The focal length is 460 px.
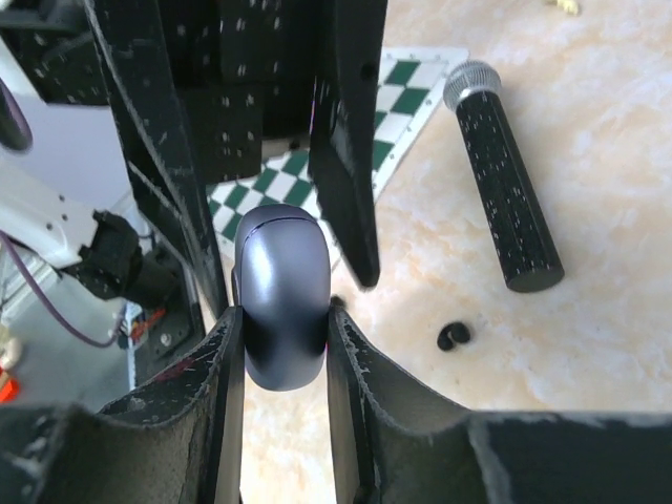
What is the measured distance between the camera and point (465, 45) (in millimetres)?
514

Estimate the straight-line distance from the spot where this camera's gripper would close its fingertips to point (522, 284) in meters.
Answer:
0.240

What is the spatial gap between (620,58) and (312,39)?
1.143ft

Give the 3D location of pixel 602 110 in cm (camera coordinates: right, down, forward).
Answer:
(21.8, -11.6, 38.8)

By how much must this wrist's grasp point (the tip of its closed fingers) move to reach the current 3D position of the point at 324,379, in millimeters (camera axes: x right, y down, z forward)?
(4, 94, 264)

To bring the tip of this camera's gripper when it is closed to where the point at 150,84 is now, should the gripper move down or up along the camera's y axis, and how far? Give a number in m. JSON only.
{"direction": "up", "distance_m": 0.073}

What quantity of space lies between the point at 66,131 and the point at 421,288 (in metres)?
0.645

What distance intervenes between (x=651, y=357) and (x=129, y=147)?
319 millimetres

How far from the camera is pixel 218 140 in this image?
0.612 feet

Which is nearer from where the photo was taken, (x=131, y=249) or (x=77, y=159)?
(x=131, y=249)

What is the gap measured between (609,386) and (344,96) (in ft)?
0.844

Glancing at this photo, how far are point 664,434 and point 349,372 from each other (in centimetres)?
6.3

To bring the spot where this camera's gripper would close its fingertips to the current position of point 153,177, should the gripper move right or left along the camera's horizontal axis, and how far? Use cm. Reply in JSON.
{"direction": "left", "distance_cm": 5.8}

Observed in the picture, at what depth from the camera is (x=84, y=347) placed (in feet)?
2.171

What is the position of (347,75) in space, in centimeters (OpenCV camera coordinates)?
(0.4, -6.4, 16.5)

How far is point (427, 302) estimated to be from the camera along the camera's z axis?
39.3cm

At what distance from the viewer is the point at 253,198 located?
0.597 metres

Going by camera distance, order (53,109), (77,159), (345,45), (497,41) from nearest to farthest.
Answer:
(345,45)
(497,41)
(53,109)
(77,159)

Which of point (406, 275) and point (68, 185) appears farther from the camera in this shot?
point (68, 185)

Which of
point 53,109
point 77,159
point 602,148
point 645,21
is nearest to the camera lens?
point 602,148

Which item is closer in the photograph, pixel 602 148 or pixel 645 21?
pixel 602 148

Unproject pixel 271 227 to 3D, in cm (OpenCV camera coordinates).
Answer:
(-1.9, -0.7, 13.2)

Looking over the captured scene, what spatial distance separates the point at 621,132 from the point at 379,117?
24.7cm

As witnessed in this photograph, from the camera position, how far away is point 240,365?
0.098 metres

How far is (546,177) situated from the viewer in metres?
0.388

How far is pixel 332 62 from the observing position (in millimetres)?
166

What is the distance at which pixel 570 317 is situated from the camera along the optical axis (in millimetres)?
328
